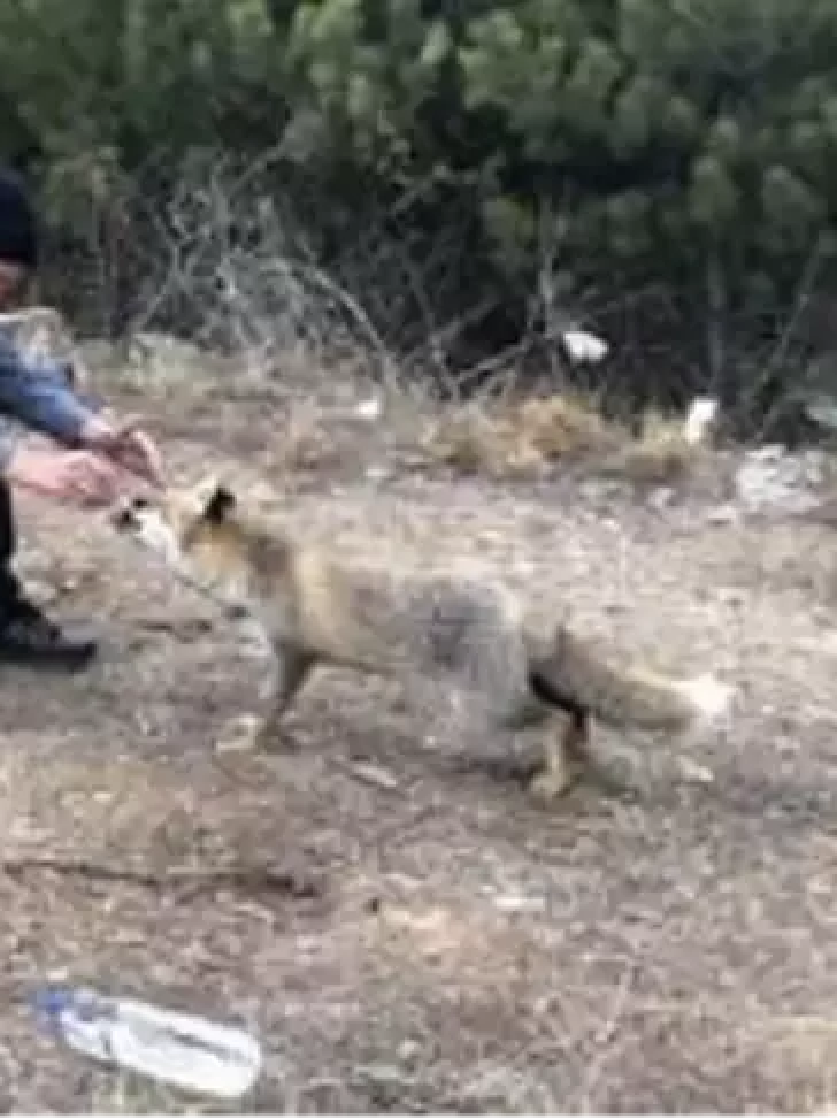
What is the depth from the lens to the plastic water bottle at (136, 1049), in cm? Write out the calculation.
Opposite edges: (36, 1002), (263, 1069)
True size parallel to the image plane ≈ 31.2 cm
Size in the image = √((263 - 36)² + (1069 - 1002)²) = 237 px
Focal length ≈ 3400 px
Depth = focal length · true size / size in the image = 3400 · 31.2 / 237 = 447.6 cm
